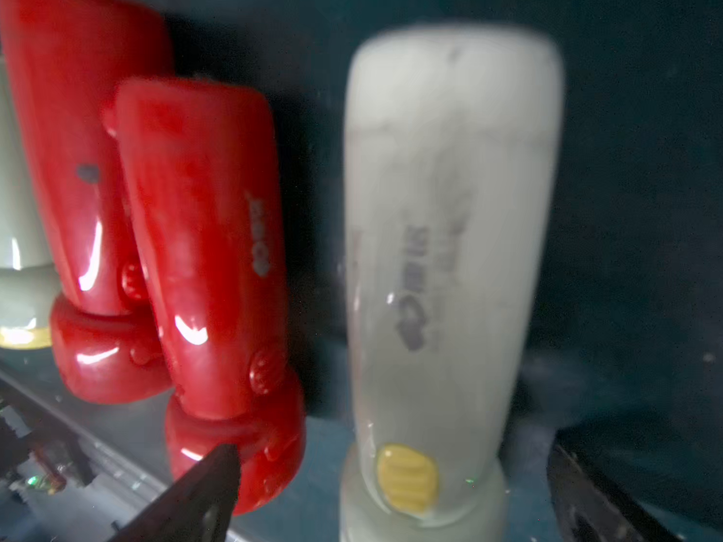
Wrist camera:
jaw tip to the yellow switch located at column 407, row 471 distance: 0.020 metres
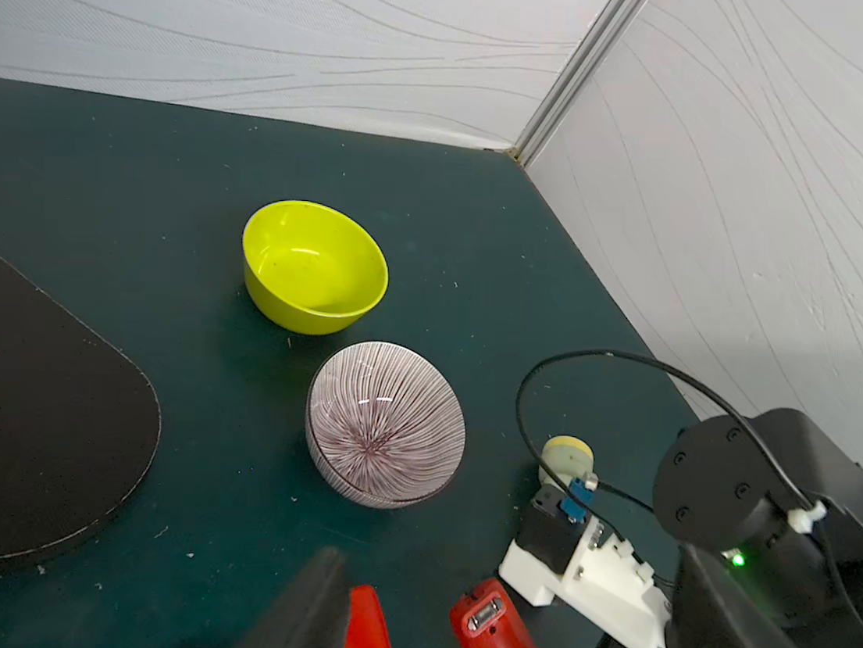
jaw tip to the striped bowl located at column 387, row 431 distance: 0.315 metres
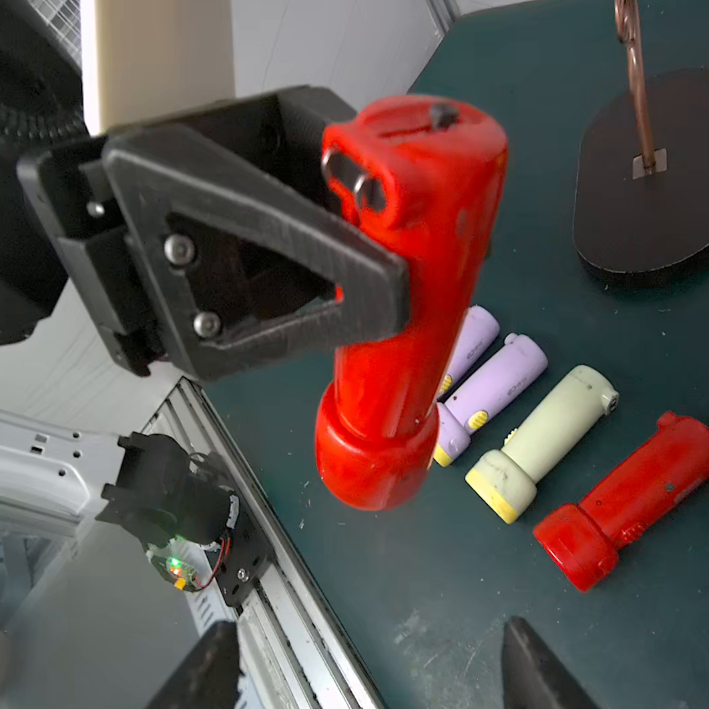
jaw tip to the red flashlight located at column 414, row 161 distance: 0.096 metres
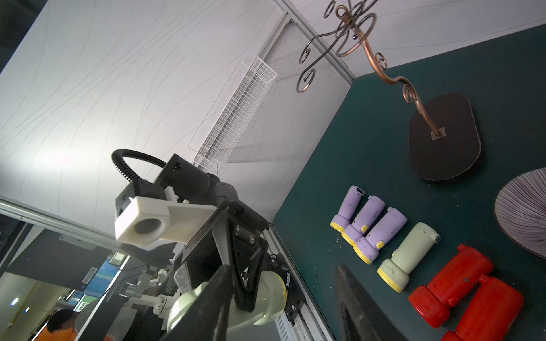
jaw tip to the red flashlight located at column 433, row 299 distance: 0.323 metres
